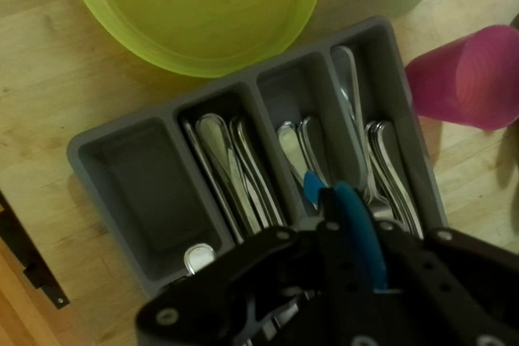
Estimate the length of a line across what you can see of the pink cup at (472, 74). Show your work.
Physical size ≈ 7.5 cm
Edge pixels: (457, 39), (495, 129)
Size in pixels = √((495 - 457)² + (129 - 39)²) = 98 px
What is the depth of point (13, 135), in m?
0.26
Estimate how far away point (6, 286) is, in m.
1.12
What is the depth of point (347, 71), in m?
0.29
